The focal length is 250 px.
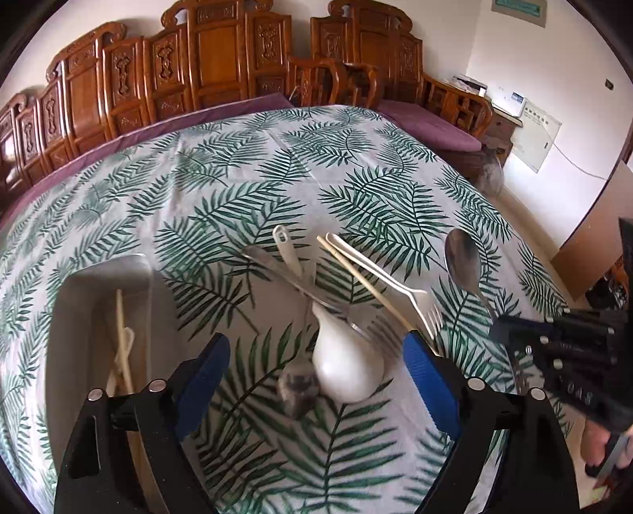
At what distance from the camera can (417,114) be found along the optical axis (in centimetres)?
95.1

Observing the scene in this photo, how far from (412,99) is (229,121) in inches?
49.11

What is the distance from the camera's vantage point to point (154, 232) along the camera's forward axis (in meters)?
0.25

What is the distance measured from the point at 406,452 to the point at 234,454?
127 millimetres

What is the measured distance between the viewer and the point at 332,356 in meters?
0.16

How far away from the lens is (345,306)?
0.690ft

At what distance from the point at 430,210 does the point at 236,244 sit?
257mm

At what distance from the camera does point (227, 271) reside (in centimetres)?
22.4

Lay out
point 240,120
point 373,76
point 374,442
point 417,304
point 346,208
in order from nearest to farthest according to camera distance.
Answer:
1. point 374,442
2. point 417,304
3. point 346,208
4. point 240,120
5. point 373,76

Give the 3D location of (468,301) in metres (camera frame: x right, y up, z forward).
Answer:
(0.162, -0.045, 0.222)

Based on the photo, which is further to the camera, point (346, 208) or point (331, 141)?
point (331, 141)

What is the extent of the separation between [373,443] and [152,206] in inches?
14.46

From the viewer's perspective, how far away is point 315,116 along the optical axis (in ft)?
1.68

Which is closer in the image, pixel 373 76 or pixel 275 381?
pixel 275 381

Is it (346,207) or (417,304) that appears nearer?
(417,304)

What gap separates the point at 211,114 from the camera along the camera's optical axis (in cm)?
81.9

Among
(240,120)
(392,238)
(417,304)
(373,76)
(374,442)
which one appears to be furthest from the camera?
(373,76)

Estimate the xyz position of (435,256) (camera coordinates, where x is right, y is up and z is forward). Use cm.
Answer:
(13.7, 0.2, 25.8)

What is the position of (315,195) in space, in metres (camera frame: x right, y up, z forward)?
(-0.001, 0.079, 0.306)

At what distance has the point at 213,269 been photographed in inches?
8.79

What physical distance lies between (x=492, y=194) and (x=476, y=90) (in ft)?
2.44

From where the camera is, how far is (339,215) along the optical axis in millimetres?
286

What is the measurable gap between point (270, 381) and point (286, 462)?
0.06 metres
